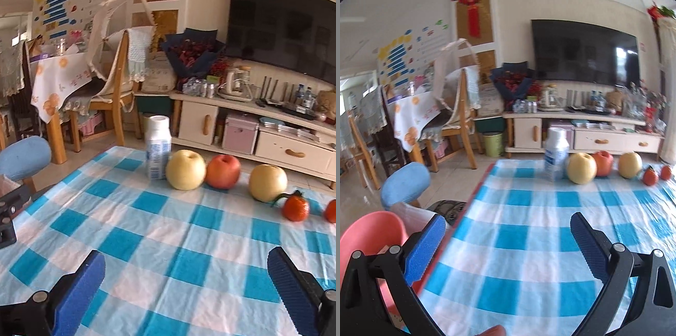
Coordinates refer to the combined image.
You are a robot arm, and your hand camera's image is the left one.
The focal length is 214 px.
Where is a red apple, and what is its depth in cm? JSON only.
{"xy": [223, 170], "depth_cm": 42.5}
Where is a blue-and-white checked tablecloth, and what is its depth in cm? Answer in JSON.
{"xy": [189, 244], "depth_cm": 32.6}
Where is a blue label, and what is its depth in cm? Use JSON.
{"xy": [158, 147], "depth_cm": 41.9}
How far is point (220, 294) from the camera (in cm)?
25.7
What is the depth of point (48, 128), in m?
1.20
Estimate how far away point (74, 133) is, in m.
1.45
